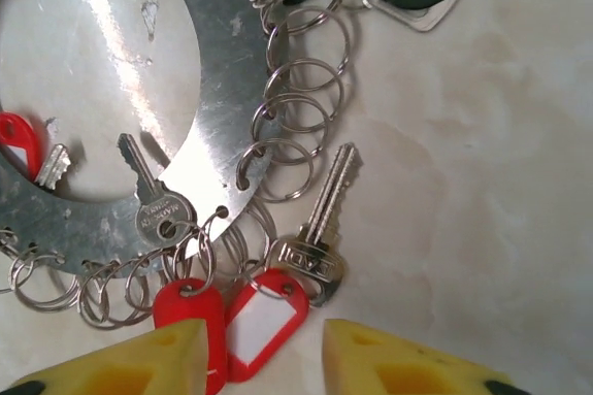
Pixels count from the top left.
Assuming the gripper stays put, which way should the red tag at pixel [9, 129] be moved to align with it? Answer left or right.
Right
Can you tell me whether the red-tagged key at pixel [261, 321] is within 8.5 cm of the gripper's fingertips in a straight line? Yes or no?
Yes
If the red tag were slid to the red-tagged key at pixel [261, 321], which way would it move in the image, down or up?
Down
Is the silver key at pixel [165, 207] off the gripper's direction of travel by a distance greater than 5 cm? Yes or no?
No
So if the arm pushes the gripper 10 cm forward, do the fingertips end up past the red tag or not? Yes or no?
Yes
